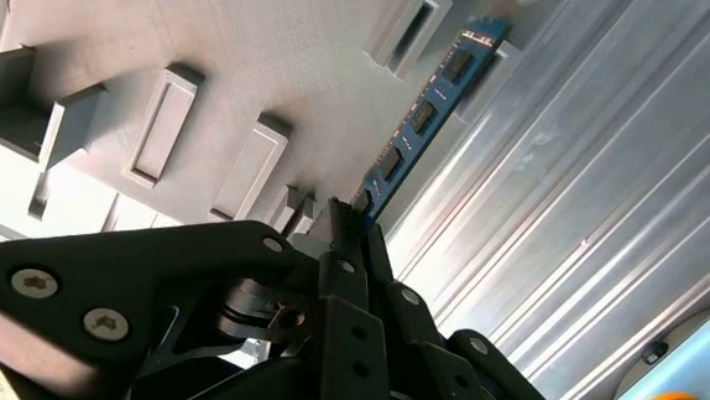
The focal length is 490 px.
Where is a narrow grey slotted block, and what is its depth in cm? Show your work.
Position in the image: (172, 98)
Edge pixels: (137, 181), (185, 69)
Size in pixels = sqrt((185 - 137)^2 + (181 - 69)^2) = 122 px
Physical size: about 5.9 cm
Distance = focal length * physical size / size in pixels = 490 * 5.9 / 122 = 23.7 cm
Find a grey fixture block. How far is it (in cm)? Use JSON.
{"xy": [411, 21], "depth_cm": 19.7}
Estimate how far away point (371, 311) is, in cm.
12.9
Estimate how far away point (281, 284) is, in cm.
12.0
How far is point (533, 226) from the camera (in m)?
0.27
